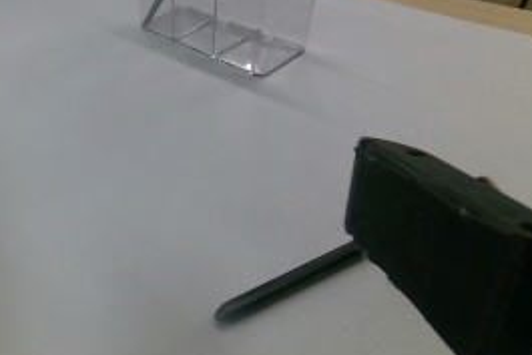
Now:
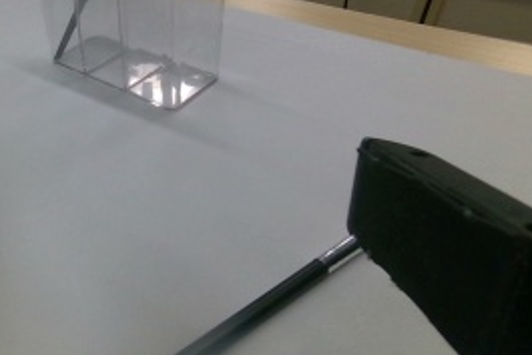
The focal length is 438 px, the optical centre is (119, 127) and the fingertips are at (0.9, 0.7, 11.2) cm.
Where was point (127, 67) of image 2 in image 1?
[216, 35]
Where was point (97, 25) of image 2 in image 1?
out of view
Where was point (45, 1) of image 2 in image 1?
out of view
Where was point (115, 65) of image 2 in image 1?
[204, 32]
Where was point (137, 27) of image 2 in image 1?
out of view
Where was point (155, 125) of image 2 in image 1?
[240, 90]
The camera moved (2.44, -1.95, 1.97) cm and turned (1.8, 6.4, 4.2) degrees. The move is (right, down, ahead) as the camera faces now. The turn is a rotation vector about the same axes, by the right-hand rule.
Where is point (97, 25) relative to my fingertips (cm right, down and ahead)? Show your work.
Match in image 1: out of view, so can't triangulate
Estimated depth ~ 29.4 cm
Right of the camera = (x - centre x) * depth / focal length = (97 - 119) * 29.4 / 438 = -1.5 cm
Down from the camera = (y - centre y) * depth / focal length = (25 - 127) * 29.4 / 438 = -6.8 cm
From the fingertips = (right, down, depth) - fingertips = (-1.5, -6.8, 29.4) - (0.9, 0.7, 11.2) = (-2.4, -7.5, 18.2) cm
Is that point where the fingertips would close? no
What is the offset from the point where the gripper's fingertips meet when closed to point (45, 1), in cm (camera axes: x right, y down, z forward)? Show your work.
Match in image 1: out of view, so can't triangulate
Estimated depth ~ 32.2 cm
Right of the camera = (x - centre x) * depth / focal length = (45 - 119) * 32.2 / 438 = -5.4 cm
Down from the camera = (y - centre y) * depth / focal length = (1 - 127) * 32.2 / 438 = -9.3 cm
From the fingertips = (right, down, depth) - fingertips = (-5.4, -9.3, 32.2) - (0.9, 0.7, 11.2) = (-6.3, -10.0, 21.0) cm
Is that point where the fingertips would close? no
